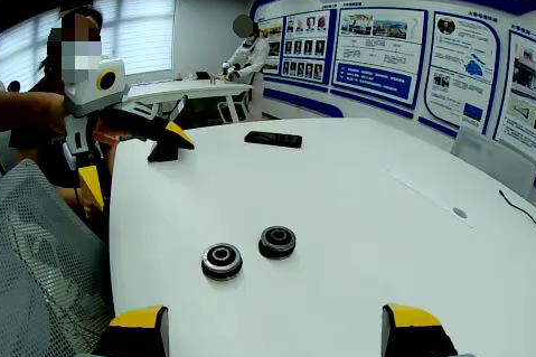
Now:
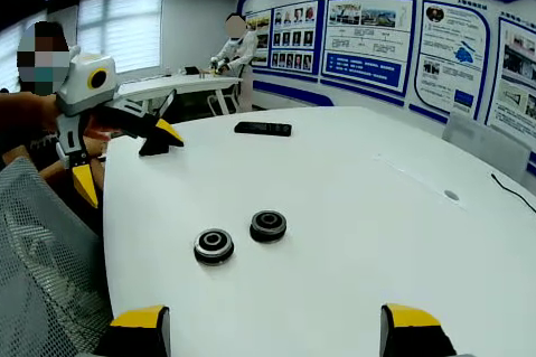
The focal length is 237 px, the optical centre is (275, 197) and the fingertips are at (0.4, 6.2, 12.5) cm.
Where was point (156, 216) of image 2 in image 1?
[163, 224]
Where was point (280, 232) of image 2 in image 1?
[289, 249]
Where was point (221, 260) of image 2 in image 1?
[229, 275]
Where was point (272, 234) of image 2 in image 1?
[281, 251]
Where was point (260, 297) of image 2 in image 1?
[266, 312]
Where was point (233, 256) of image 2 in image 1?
[241, 271]
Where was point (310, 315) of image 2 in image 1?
[316, 330]
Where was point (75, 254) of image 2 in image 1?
[80, 258]
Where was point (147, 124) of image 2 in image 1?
[156, 127]
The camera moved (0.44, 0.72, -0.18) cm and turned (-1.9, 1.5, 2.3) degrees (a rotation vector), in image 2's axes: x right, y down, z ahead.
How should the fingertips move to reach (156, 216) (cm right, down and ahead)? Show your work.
Match in image 1: (163, 224)
Lens distortion: too large to triangulate
Depth by eye ≈ 29.8 cm
Right of the camera ≈ -16.5 cm
Down from the camera ≈ 2.6 cm
From the fingertips = (right, down, depth) - fingertips = (-16.5, 2.6, 29.8) - (0.4, 6.2, 12.5) = (-16.9, -3.6, 17.3) cm
Is that point where the fingertips would close? no
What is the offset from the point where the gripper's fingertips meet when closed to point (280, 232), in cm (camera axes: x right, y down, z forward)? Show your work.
Match in image 1: (289, 249)
Lens distortion: small
Without the rotation = (289, 249) rotated by (1.9, -1.5, -2.3) degrees = (285, 240)
Disparity in y = 240 - 232 = 8 px, too small to triangulate
Depth by eye ≈ 27.1 cm
Right of the camera = (x - centre x) * depth / focal length = (280 - 275) * 27.1 / 237 = 0.6 cm
Down from the camera = (y - centre y) * depth / focal length = (232 - 197) * 27.1 / 237 = 4.0 cm
From the fingertips = (right, down, depth) - fingertips = (0.6, 4.0, 27.1) - (0.4, 6.2, 12.5) = (0.2, -2.2, 14.6) cm
Is that point where the fingertips would close? no
